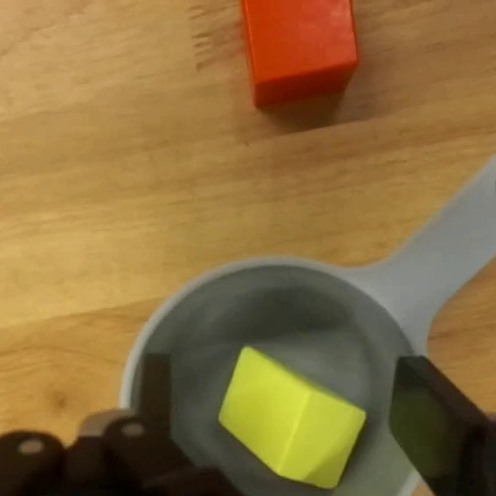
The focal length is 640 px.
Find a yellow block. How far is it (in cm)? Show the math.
Pixel: (292, 423)
Edge pixels: (227, 390), (348, 458)
Apparent size = sqrt((348 - 227)**2 + (458 - 390)**2) = 139 px
Actual size ~ 4.0 cm
Distance from the camera = focal length * actual size / apparent size = 640 * 4.0 / 139 = 18.4 cm
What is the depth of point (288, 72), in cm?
19.8
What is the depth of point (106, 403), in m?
0.245
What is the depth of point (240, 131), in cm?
23.0
